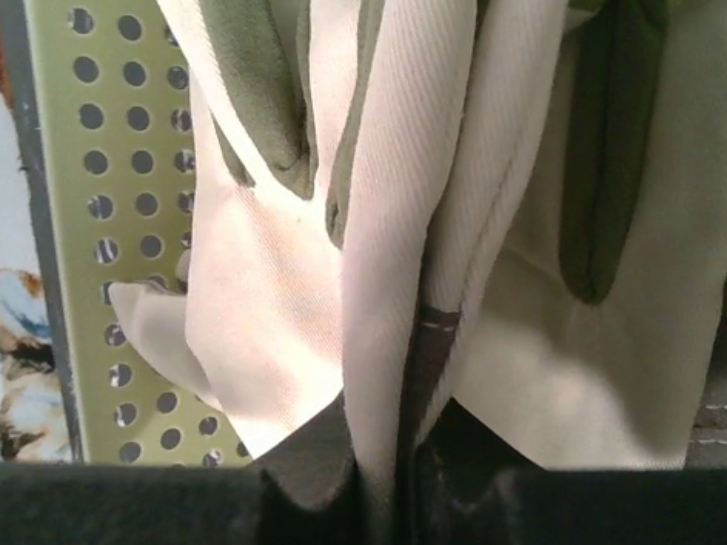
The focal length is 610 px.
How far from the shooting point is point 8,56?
1.511 ft

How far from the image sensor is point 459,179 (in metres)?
0.08

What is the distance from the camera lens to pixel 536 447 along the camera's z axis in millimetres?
140

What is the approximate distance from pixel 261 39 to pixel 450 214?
0.07 metres

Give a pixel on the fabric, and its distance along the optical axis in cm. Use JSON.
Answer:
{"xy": [378, 220], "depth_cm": 8.1}

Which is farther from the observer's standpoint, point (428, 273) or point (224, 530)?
point (428, 273)

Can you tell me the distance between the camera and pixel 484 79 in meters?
0.08

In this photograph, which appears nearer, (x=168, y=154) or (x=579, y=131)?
(x=579, y=131)

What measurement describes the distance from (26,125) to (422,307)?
45.4 centimetres

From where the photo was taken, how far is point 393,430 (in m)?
0.09

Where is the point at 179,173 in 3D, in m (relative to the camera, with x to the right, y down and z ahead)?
(-0.067, -0.036, 0.226)

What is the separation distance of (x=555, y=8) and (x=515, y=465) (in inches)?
2.35

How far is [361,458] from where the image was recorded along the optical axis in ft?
0.27

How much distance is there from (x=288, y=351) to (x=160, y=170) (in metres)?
0.10

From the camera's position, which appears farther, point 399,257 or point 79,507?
point 399,257

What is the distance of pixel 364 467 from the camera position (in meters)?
0.08

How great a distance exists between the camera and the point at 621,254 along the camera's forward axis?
137 mm

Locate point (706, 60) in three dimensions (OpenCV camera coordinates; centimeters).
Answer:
(7.0, -4.4, 11.9)
